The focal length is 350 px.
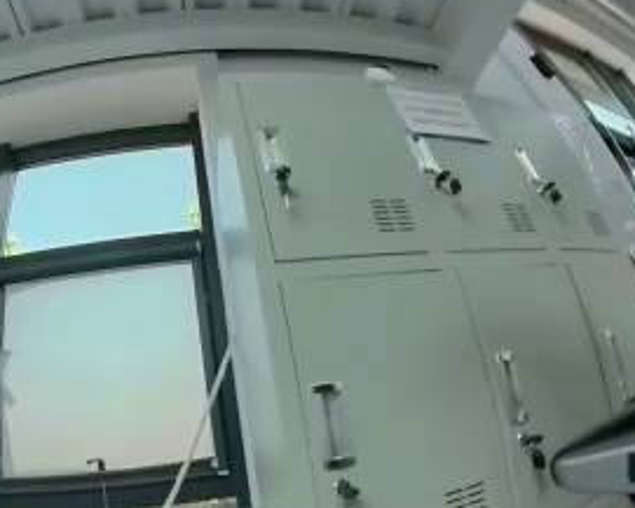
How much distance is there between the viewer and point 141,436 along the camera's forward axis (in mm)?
914

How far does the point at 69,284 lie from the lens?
110.1 cm

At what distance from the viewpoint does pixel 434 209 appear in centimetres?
62.9

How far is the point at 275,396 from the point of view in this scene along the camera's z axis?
1.313 ft

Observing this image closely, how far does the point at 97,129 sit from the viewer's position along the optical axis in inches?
57.06

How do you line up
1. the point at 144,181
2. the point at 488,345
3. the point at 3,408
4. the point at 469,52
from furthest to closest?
the point at 469,52
the point at 144,181
the point at 3,408
the point at 488,345

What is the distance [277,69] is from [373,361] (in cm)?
145.6

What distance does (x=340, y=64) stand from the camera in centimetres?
166.5

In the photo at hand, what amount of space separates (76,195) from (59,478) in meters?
1.170

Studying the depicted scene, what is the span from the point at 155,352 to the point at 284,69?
1303 mm

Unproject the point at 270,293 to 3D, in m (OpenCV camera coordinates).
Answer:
(-0.061, 0.052, 0.468)

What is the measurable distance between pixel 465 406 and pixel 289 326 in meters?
0.271

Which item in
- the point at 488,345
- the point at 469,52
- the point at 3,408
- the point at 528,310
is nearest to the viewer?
the point at 488,345

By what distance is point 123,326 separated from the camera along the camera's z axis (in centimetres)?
107.7

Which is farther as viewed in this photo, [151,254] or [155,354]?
[151,254]

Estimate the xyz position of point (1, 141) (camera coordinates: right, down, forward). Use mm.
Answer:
(-1395, -614, 1255)

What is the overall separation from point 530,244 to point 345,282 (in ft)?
1.321

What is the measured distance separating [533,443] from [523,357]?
13.6 cm

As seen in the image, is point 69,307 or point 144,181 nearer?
point 69,307

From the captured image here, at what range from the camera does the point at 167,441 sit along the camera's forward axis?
0.930m

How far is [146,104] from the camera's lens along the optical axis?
144.5 cm

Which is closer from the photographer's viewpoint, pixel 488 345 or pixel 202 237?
pixel 488 345

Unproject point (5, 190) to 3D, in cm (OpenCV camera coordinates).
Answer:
(-132.2, -35.8, 121.1)
